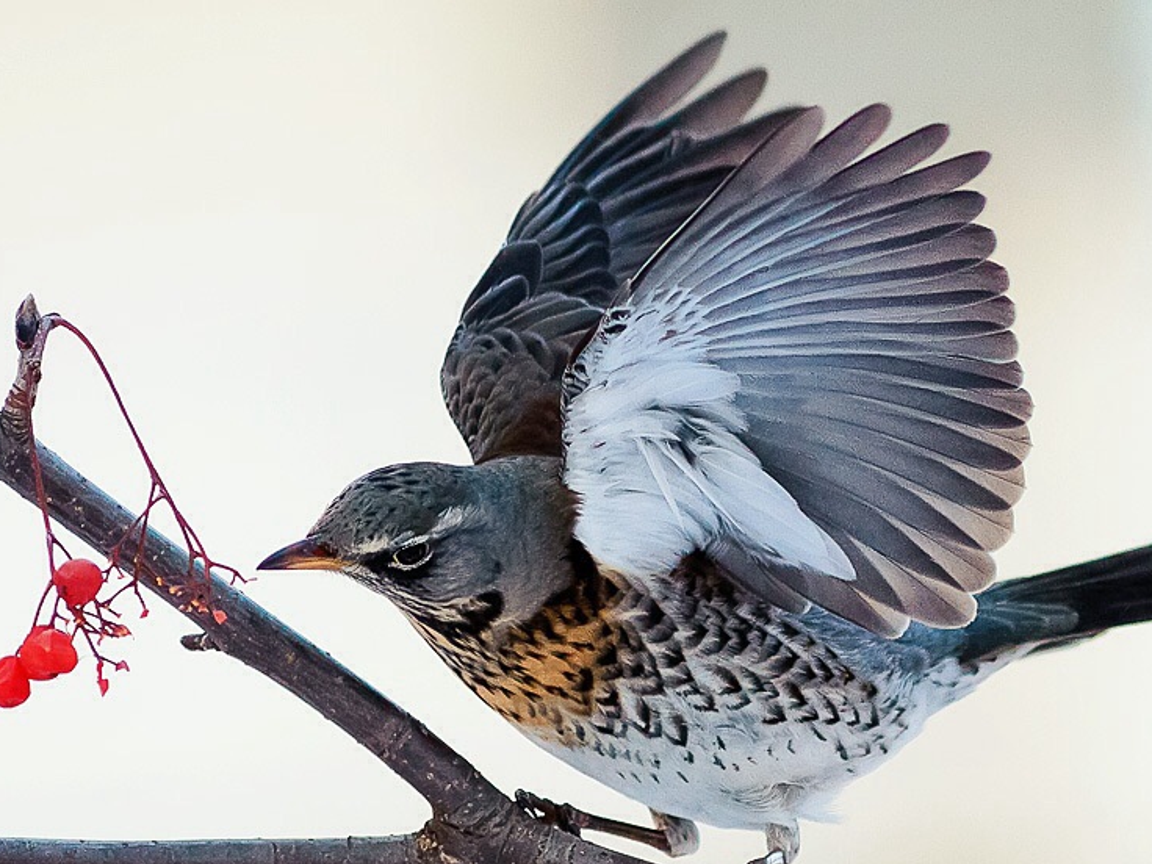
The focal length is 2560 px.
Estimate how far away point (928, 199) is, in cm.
58.9
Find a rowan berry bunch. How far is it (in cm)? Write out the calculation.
Location: (86, 579)
Edge pixels: (72, 323), (102, 692)
Size in pixels = sqrt((102 - 72)**2 + (692 - 323)**2) = 370 px
True size ~ 7.7 cm
Depth = focal length * true size / size in pixels = 2560 * 7.7 / 370 = 53.3 cm
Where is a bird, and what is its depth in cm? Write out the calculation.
Location: (739, 468)
Edge pixels: (672, 852), (806, 107)
Size in pixels = sqrt((806 - 672)**2 + (852 - 107)**2) = 757 px
True size ~ 19.2 cm
Depth = focal length * true size / size in pixels = 2560 * 19.2 / 757 = 64.9 cm
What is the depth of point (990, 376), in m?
0.605
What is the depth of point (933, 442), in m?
0.617
